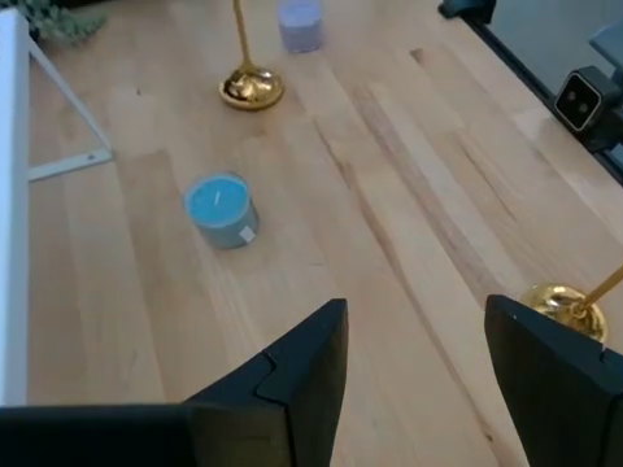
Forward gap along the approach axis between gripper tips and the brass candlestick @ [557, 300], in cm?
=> Approx. 18.9 cm.
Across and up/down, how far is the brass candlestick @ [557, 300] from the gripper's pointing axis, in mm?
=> It's 129 mm to the right and 99 mm down in the gripper's frame.
